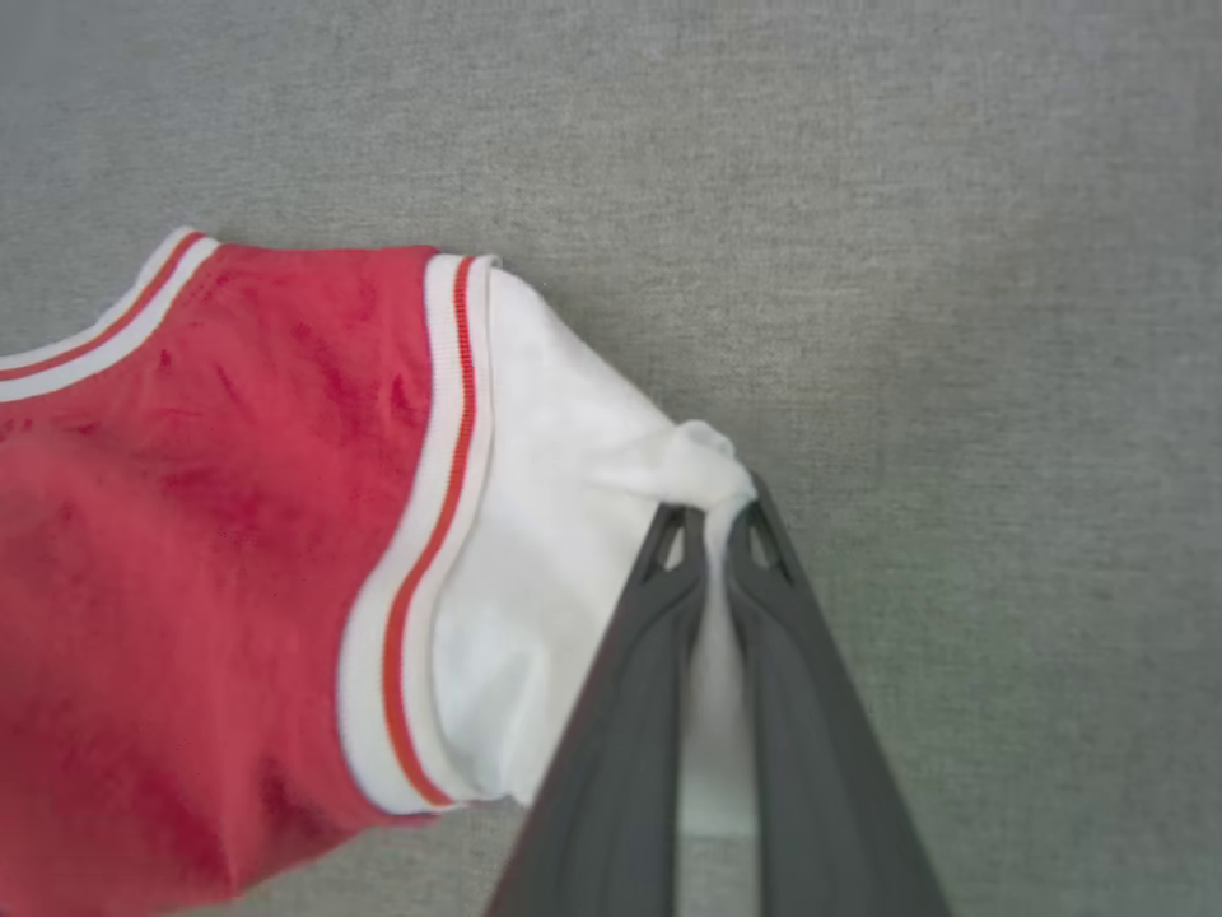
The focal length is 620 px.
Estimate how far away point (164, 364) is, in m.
0.160
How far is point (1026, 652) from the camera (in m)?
0.127
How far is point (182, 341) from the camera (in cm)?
15.9
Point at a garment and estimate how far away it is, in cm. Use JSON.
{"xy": [274, 507], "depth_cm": 14.3}
